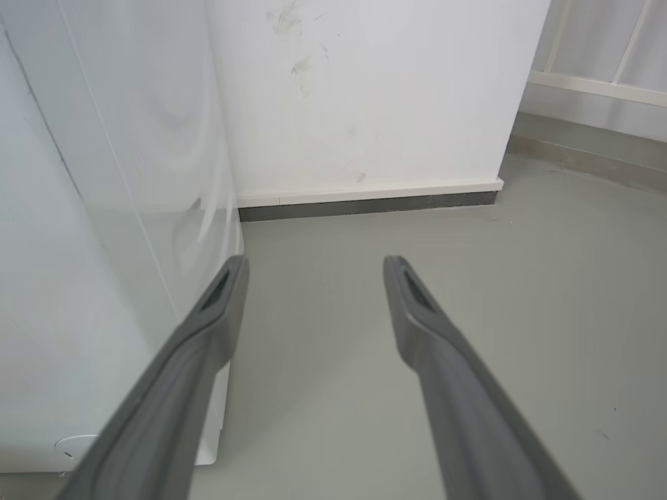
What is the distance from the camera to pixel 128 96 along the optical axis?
0.809ft

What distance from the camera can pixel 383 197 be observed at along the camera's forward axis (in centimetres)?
89.2

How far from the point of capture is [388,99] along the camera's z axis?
76.6cm

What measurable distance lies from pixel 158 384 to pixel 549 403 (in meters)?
0.617

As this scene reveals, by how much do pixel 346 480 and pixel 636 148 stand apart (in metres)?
1.368

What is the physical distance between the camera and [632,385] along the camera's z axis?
1.793ft

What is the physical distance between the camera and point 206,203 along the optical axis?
1.579ft

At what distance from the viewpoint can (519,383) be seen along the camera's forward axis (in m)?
0.551

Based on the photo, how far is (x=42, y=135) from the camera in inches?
6.08

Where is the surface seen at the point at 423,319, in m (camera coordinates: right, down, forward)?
(0.022, 0.017, 0.088)

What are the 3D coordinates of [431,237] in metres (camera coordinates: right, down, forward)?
(0.236, -0.030, 0.851)

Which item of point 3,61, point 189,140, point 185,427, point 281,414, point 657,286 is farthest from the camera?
point 657,286

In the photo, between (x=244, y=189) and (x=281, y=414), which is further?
(x=244, y=189)

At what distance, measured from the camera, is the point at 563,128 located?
1286 mm

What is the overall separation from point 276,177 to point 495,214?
581mm

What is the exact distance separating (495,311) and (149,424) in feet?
2.307

